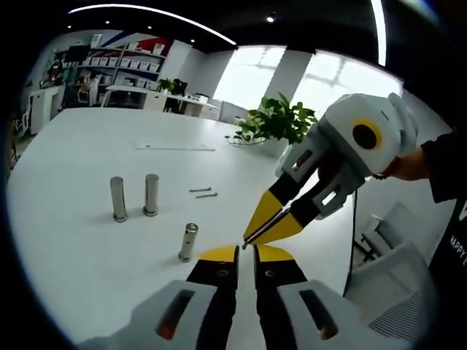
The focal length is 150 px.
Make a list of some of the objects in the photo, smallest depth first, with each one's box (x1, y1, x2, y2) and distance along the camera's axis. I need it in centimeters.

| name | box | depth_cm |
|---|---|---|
| metal cylindrical pin | [110, 176, 128, 222] | 16.2 |
| metal cylindrical pin | [178, 223, 198, 262] | 16.5 |
| metal cylindrical pin | [143, 174, 159, 217] | 18.2 |
| green potted plant | [232, 93, 317, 157] | 76.8 |
| white desk | [102, 85, 217, 117] | 217.9 |
| green potted plant | [157, 78, 174, 93] | 252.0 |
| white storage box | [139, 61, 150, 71] | 303.2 |
| white storage box | [136, 79, 147, 88] | 324.8 |
| white storage box | [149, 63, 160, 73] | 332.2 |

